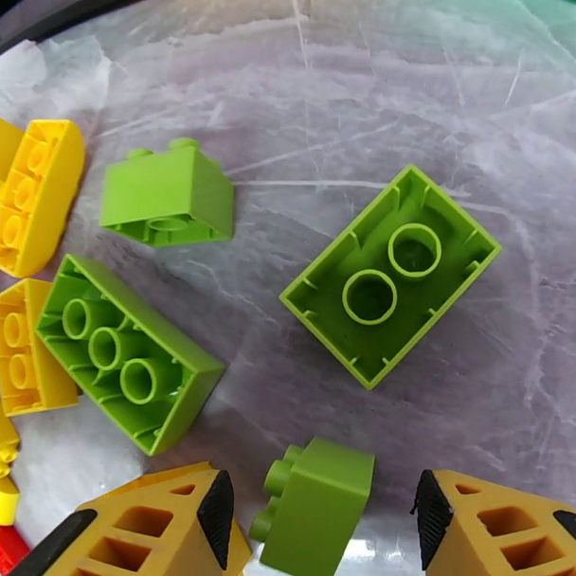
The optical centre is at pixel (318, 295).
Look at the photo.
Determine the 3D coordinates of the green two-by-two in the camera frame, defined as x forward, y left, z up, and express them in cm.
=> (10.0, -1.8, 0.4)
